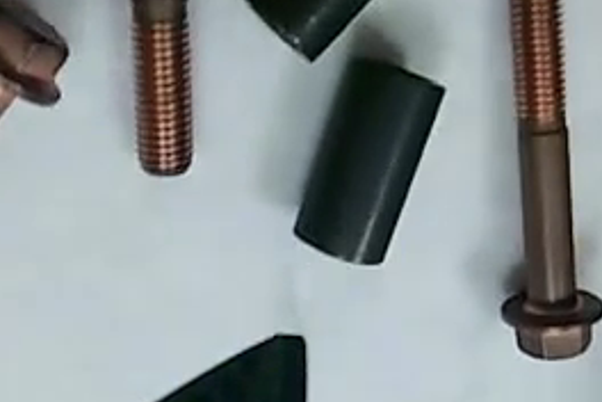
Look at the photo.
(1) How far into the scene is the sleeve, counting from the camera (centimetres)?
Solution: 17.7
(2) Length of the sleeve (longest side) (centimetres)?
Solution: 3.5
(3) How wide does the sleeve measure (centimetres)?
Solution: 1.7
